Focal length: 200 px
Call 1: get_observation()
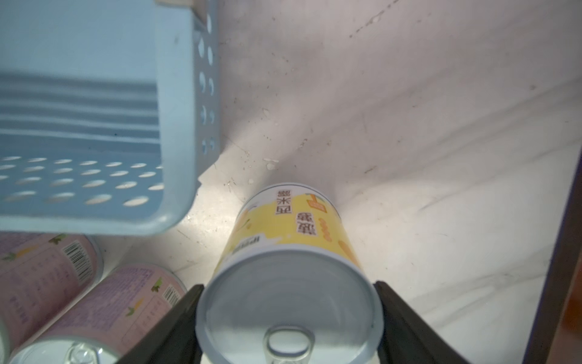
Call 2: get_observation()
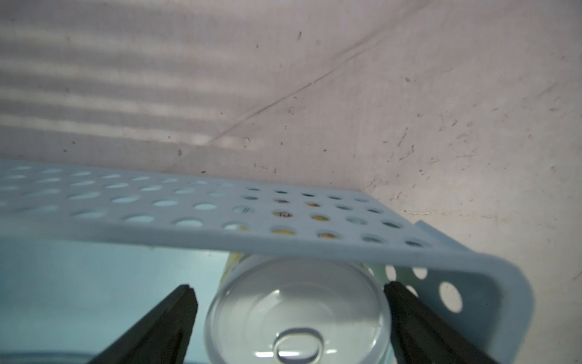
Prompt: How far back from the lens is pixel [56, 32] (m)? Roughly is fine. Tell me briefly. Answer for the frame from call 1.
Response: Roughly 0.13 metres from the viewpoint.

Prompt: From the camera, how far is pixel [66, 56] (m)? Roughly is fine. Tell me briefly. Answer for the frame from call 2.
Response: Its depth is about 0.11 metres.

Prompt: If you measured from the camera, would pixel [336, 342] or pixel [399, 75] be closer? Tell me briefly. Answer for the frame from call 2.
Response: Pixel [336, 342] is closer to the camera.

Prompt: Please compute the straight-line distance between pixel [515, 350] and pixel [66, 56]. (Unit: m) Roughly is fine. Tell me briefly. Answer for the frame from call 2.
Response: About 0.23 metres.

